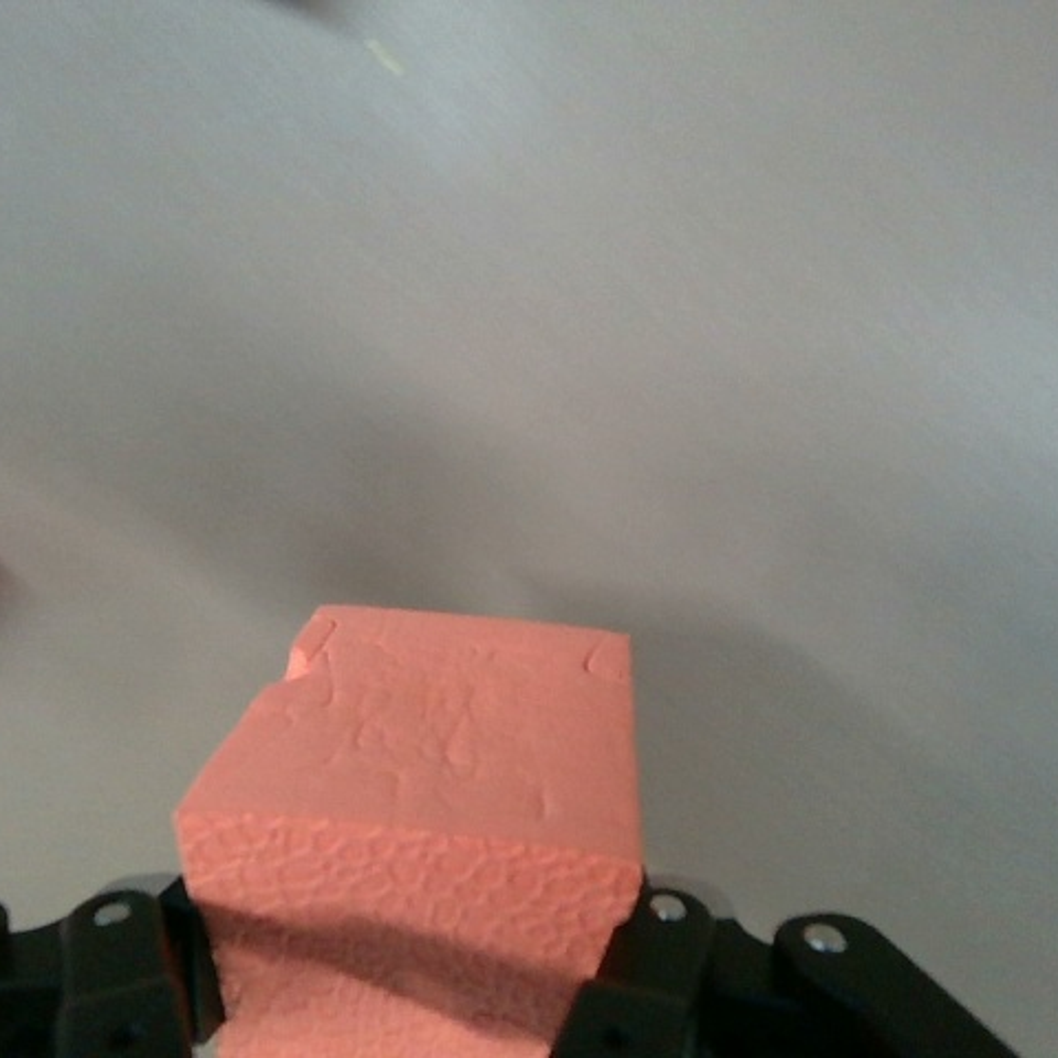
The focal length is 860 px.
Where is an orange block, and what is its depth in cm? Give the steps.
Position in the image: (411, 849)
Endpoints: (177, 832), (640, 832)
Apparent span = 640 - 177 = 463 px
Actual span ≈ 6.1 cm
Depth = focal length · actual span / apparent span = 860 · 6.1 / 463 = 11.3 cm
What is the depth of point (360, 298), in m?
0.237
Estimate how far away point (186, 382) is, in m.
0.256
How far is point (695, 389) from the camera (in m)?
0.225
